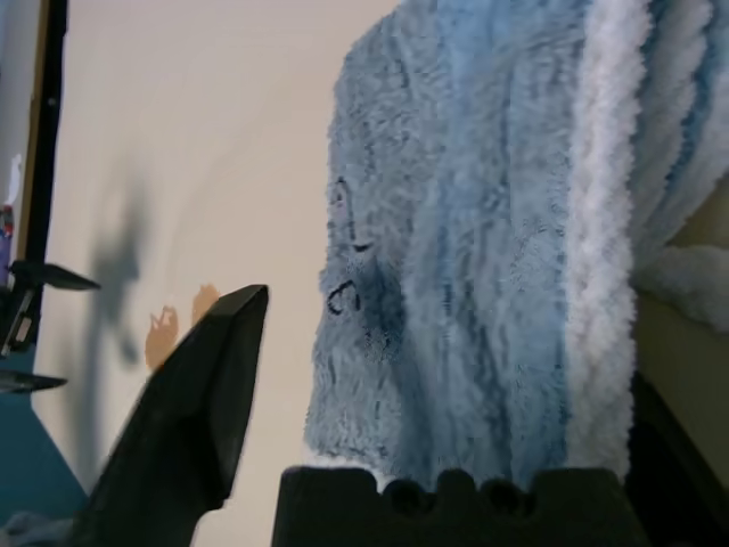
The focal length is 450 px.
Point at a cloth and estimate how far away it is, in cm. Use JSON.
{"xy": [482, 335], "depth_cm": 9.7}
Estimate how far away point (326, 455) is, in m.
0.130
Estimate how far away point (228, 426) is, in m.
0.083
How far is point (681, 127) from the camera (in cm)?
8.7
